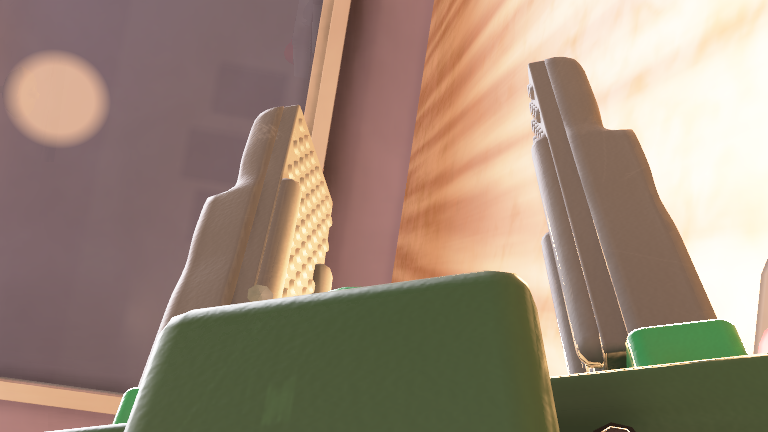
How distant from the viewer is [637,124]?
1.010 feet

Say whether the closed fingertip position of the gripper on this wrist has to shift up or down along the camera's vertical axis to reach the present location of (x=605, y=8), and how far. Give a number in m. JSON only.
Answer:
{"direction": "up", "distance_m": 0.090}

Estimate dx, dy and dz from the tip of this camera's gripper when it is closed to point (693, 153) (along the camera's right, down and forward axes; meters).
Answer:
(0.103, -0.005, 0.100)

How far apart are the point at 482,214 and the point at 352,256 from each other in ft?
2.593

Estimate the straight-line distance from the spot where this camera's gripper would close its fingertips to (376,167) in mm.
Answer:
1207

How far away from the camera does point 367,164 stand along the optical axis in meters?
1.360

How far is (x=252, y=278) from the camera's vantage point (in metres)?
0.111

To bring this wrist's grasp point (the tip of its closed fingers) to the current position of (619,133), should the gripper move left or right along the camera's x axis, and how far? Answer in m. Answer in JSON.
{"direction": "right", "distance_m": 0.031}

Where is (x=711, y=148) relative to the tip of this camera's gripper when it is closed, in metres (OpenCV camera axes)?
(0.104, -0.006, 0.088)

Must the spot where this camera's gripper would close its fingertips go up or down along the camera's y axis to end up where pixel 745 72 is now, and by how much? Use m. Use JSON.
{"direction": "up", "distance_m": 0.030}

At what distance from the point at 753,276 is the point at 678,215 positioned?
0.053m

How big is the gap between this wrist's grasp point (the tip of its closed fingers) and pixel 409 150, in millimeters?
1220

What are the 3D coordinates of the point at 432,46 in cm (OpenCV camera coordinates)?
(7.2, -25.3, 106.4)

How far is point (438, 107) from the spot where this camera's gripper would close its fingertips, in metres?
0.756

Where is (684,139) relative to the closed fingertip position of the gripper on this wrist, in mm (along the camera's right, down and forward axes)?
(103, -11, 108)

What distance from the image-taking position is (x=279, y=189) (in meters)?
0.129

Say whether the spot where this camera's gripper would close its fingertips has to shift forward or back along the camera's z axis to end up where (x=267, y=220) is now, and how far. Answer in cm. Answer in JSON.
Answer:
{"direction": "back", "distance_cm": 3.5}

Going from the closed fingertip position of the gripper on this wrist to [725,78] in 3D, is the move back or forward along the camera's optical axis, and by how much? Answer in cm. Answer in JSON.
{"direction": "forward", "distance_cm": 8.7}

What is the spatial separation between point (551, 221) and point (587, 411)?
0.044 m

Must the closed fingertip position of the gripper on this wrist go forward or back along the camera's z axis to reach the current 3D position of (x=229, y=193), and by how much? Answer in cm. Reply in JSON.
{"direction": "back", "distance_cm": 2.7}
